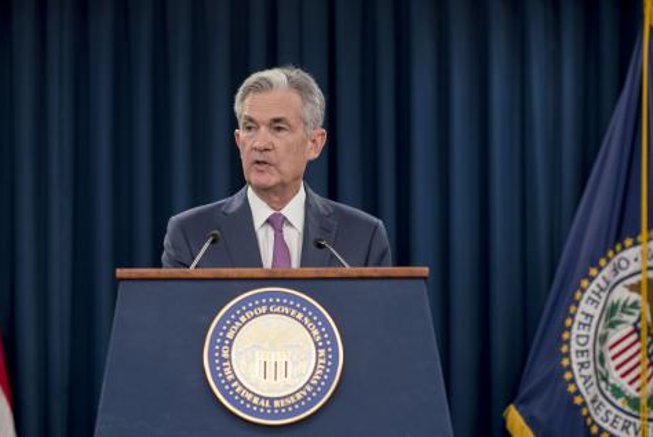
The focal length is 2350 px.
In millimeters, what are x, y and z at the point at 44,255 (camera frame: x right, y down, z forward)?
(-1132, 149, 9435)

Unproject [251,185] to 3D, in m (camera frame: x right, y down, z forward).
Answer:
(-0.18, -0.08, 5.49)

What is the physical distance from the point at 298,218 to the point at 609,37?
4.37m

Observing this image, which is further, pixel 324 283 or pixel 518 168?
pixel 518 168

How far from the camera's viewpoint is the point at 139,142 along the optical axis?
31.1 ft

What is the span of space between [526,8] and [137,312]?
6.04 meters

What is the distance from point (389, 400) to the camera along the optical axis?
363cm

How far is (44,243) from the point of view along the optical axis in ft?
31.0

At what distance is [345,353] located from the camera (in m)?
3.73

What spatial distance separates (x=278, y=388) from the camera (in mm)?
3656

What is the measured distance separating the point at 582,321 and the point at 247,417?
17.7 feet

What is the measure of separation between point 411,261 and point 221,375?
19.2ft

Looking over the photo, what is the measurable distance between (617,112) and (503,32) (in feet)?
2.39

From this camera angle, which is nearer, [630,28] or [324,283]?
[324,283]

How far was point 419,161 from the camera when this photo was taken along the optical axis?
952 centimetres

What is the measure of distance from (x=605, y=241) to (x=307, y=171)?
129 cm

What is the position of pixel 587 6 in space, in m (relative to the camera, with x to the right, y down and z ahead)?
(1.08, -0.87, 9.72)

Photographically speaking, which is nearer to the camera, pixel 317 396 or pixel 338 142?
pixel 317 396

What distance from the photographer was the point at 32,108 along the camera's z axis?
9.47 meters

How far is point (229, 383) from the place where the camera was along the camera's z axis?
12.0ft

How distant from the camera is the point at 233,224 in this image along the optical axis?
5.36 meters
